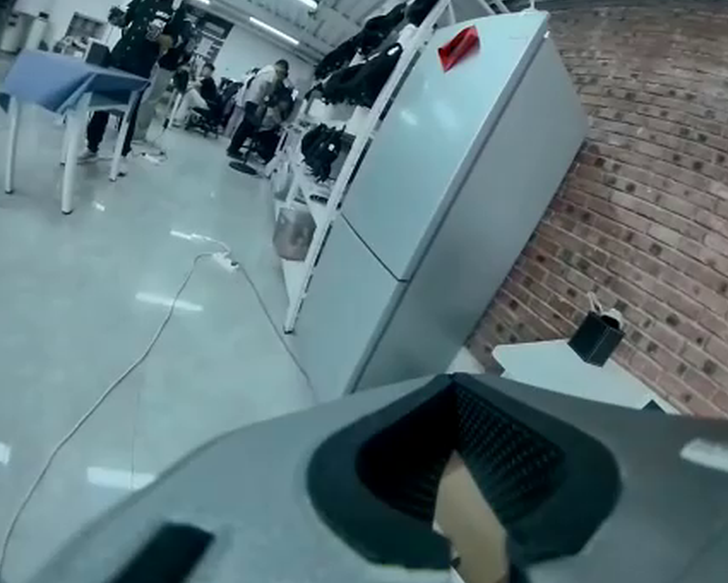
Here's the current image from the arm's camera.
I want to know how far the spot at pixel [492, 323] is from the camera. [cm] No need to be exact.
106 cm
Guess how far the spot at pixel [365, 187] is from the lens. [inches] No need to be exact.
35 in
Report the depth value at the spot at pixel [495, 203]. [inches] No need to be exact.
26 in
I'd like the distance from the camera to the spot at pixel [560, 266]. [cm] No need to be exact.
79 cm
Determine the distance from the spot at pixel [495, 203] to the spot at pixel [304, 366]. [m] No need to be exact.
1.04 m
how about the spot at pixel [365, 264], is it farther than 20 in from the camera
Yep
